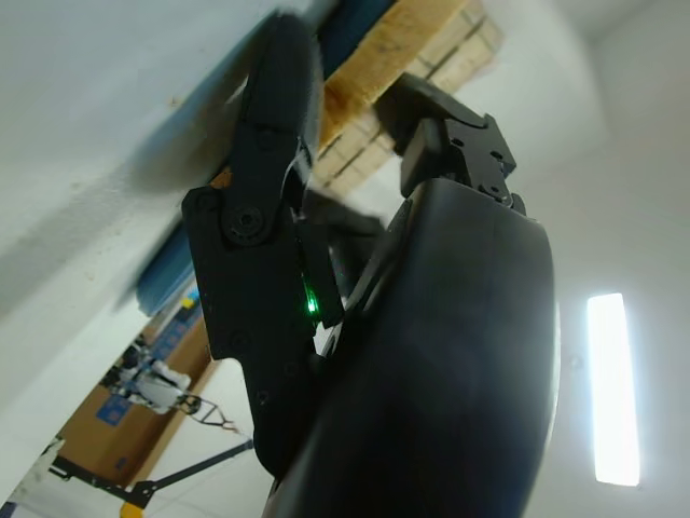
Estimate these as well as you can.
please estimate depth for pixel (215, 334)
Answer:
approx. 2.9 in
please estimate depth for pixel (214, 263)
Answer:
approx. 3.0 in
please estimate depth for pixel (408, 430)
Answer:
approx. 2.2 in
please estimate depth for pixel (150, 399)
Answer:
approx. 73.8 in
